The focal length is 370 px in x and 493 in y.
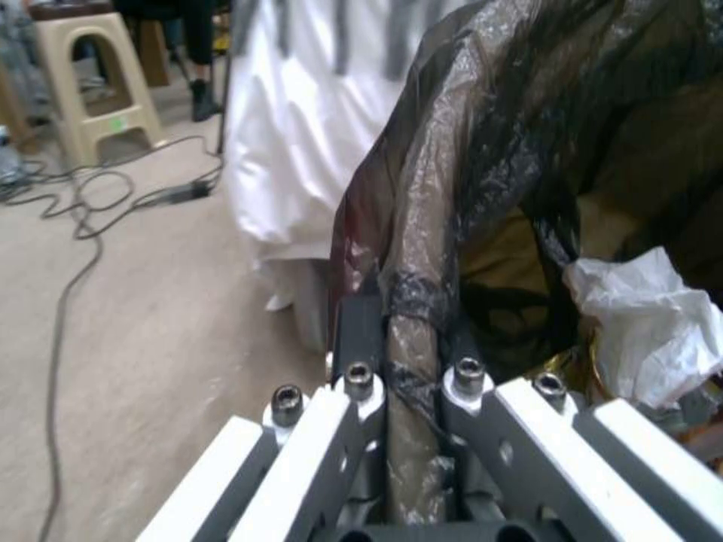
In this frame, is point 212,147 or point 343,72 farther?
point 212,147

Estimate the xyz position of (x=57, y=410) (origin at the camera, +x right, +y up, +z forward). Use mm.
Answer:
(-506, -172, 609)

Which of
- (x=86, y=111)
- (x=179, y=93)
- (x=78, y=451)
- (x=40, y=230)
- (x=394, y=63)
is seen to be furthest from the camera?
(x=179, y=93)

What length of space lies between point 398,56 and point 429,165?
0.926ft

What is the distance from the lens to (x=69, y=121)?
1331mm

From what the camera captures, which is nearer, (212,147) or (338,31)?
(338,31)

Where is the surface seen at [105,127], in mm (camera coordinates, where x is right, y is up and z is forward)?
(-988, 425, 1410)

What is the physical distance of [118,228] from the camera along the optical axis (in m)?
1.028

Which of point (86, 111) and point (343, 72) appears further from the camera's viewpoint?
point (86, 111)

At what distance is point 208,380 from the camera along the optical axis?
64.4 cm

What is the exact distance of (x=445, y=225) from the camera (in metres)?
0.117

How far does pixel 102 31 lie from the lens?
1.332 m

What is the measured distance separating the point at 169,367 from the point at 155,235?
1.460 feet

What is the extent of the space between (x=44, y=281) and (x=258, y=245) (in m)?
0.703

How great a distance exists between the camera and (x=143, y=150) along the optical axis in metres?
1.489

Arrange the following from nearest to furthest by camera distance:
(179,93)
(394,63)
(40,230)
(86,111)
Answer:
(394,63) → (40,230) → (86,111) → (179,93)

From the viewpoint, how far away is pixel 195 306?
0.782 meters

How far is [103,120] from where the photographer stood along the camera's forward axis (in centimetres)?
139.4

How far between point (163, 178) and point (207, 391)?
0.891 metres

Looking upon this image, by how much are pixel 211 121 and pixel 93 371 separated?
1.341 metres

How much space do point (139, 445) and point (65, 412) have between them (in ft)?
0.526

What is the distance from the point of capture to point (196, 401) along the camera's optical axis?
61.4 centimetres

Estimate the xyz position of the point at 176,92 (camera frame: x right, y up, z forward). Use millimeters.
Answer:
(-1126, 836, 2242)
